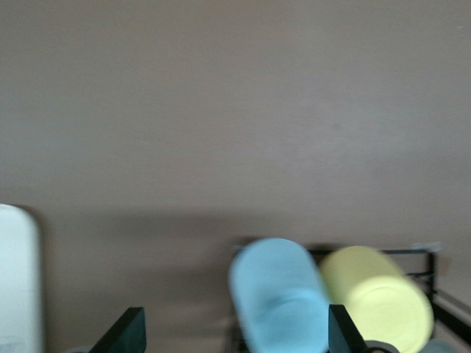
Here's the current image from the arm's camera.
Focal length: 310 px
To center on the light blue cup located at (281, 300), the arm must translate right.
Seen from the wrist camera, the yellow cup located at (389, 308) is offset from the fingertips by 0.097 m to the right.
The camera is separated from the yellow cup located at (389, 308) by 0.203 m.
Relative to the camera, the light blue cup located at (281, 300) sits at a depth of 0.211 m.
